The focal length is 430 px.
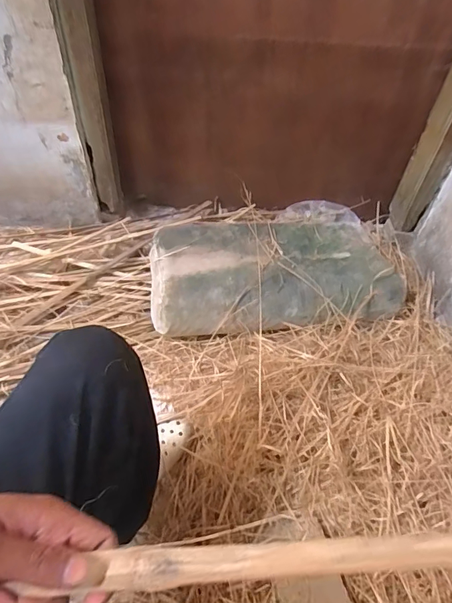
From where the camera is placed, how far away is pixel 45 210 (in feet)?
4.028

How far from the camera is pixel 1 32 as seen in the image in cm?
89.2

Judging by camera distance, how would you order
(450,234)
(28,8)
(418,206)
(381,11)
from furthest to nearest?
(418,206) > (450,234) > (381,11) > (28,8)

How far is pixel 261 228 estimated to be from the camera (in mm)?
1174

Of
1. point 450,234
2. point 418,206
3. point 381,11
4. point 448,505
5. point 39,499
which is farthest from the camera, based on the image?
point 418,206

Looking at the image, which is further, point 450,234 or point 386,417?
point 450,234

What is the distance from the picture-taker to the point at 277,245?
3.746 ft

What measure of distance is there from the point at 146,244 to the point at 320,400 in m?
0.625

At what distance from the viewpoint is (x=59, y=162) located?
111.3 centimetres

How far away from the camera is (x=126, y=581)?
0.252m

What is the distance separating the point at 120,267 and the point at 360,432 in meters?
0.726

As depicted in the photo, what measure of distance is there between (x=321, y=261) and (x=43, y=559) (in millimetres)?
961

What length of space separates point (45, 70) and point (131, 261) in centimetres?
47.9

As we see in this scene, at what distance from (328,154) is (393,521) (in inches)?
36.33

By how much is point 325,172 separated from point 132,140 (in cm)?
57.0

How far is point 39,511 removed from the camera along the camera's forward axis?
0.266m

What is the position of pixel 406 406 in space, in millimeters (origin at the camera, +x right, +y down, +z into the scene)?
(354, 207, 849)

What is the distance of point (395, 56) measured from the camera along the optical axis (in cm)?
101.0

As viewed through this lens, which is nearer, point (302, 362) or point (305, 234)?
point (302, 362)

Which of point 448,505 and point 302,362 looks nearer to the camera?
point 448,505

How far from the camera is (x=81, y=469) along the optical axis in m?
0.430

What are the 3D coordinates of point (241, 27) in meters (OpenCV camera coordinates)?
(0.035, -0.633, 0.996)

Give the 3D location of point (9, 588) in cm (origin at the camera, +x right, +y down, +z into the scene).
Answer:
(-12.3, 16.3, 24.6)
